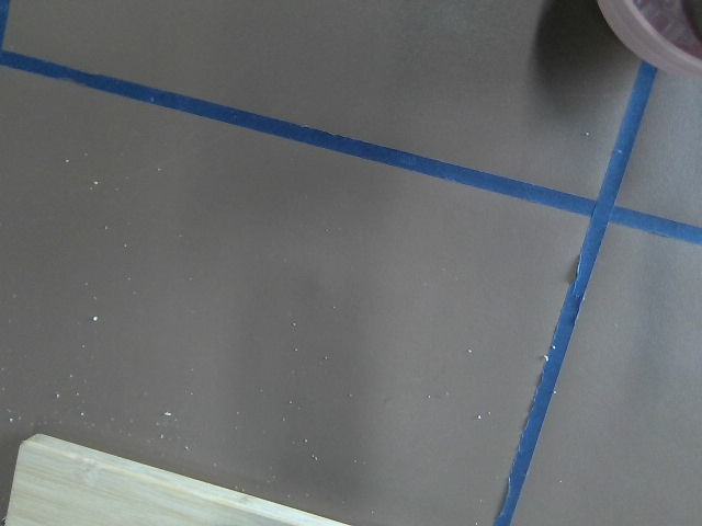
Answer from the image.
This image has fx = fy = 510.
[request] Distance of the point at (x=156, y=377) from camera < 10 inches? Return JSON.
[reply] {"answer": false}
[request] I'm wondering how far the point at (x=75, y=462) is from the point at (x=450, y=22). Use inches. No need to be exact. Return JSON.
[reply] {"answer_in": 15}
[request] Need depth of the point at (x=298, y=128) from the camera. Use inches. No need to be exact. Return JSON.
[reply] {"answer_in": 12}
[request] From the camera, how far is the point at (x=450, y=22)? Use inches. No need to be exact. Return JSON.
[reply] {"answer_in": 12}
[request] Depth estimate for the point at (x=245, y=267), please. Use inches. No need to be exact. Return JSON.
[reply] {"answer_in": 13}
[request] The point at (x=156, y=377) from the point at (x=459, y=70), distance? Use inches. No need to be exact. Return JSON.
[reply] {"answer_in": 11}
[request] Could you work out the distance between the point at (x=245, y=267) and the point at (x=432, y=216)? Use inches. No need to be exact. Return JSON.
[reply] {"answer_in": 5}
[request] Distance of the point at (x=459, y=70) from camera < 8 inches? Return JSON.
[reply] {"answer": false}
